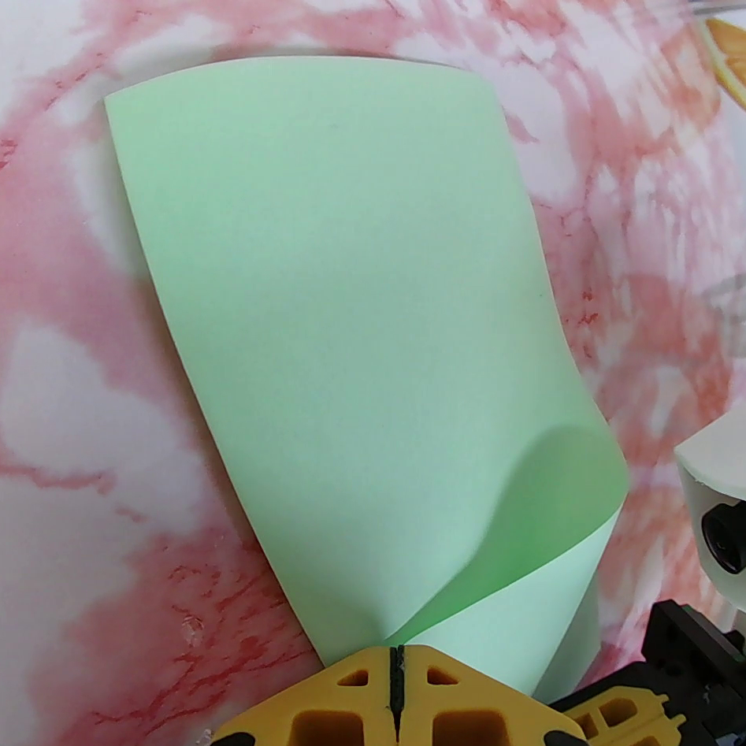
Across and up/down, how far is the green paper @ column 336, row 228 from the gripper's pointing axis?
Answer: Shift 0.3 cm left and 7.1 cm up.
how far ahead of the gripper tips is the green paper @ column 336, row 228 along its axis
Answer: It's 2.5 cm.
